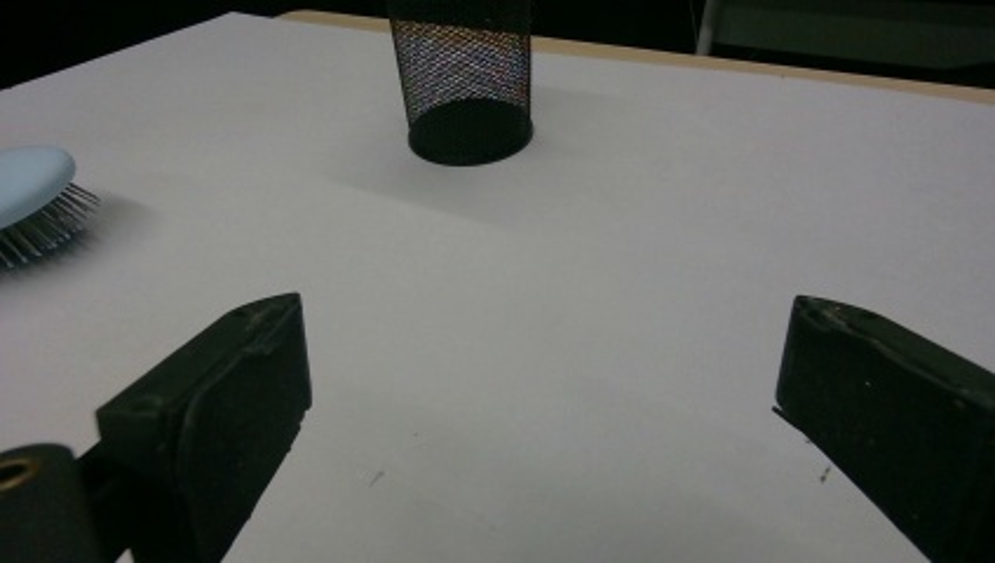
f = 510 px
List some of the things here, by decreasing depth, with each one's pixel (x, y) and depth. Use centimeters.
1. black mesh pencil cup: [463, 64], 27.2 cm
2. light blue hairbrush: [43, 209], 25.6 cm

